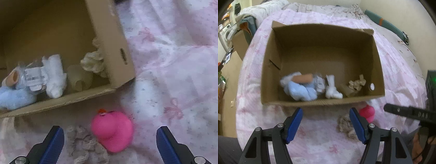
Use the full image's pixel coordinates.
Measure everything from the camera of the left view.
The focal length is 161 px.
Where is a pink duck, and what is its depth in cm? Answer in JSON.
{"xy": [113, 131], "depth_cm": 16.3}
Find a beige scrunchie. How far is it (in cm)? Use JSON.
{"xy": [88, 152], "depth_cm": 19.5}
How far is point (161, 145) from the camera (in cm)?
10.0
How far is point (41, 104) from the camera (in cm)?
19.9
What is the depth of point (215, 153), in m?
0.138
